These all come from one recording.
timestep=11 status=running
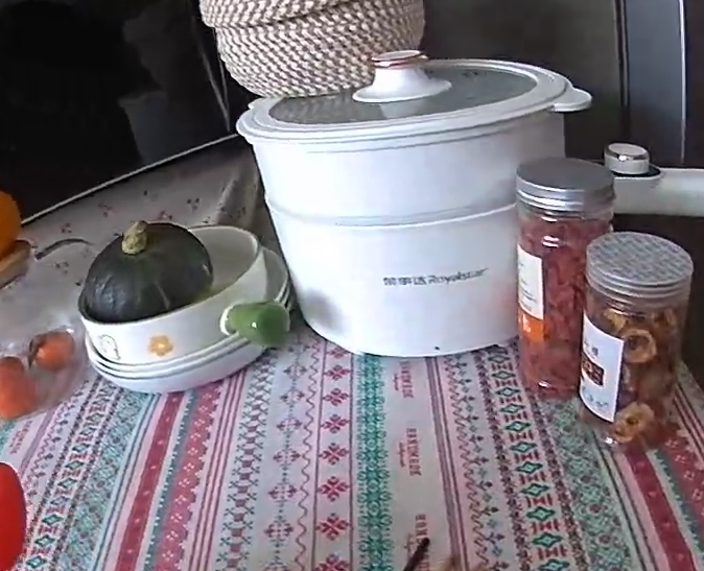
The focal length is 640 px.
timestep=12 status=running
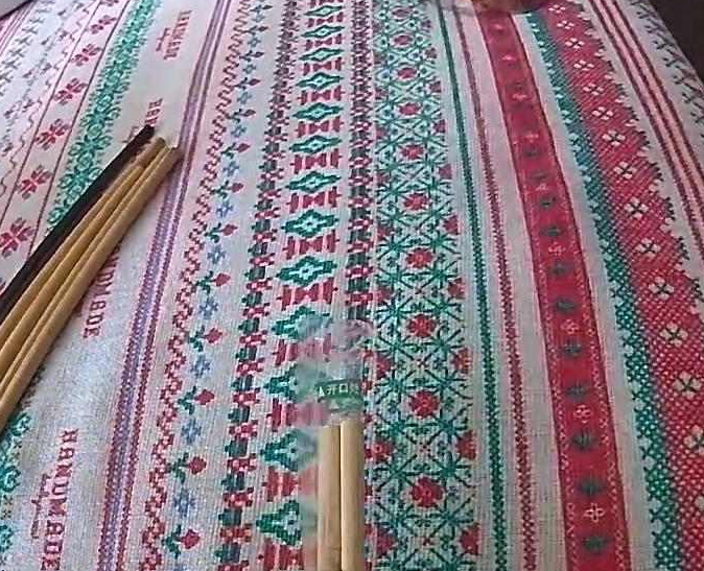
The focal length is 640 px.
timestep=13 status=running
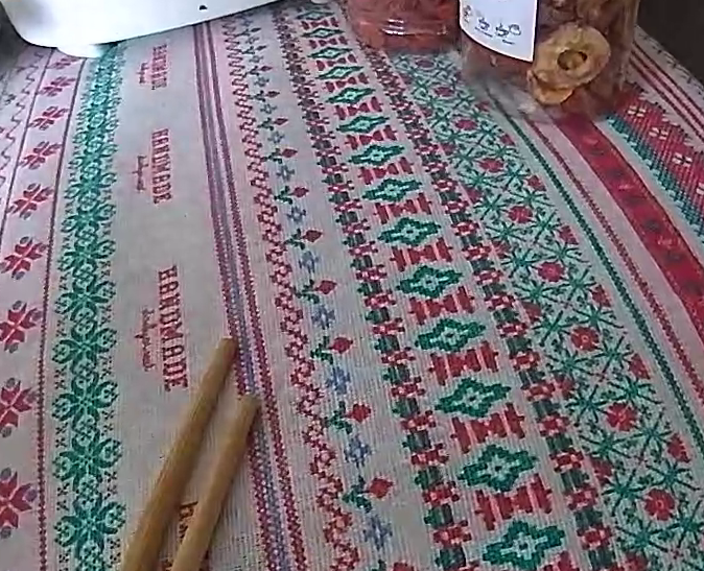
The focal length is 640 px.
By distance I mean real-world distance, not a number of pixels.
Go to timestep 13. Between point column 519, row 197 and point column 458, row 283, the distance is 4 centimetres.
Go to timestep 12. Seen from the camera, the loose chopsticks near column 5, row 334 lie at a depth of 19 centimetres.
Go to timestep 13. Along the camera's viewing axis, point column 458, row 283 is 16 centimetres out.
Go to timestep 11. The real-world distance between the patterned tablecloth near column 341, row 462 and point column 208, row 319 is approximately 14 centimetres.
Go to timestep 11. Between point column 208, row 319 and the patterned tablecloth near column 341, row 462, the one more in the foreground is the patterned tablecloth near column 341, row 462.
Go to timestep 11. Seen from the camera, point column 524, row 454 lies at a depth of 36 centimetres.
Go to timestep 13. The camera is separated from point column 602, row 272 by 16 centimetres.
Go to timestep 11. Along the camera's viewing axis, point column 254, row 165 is 72 centimetres out.
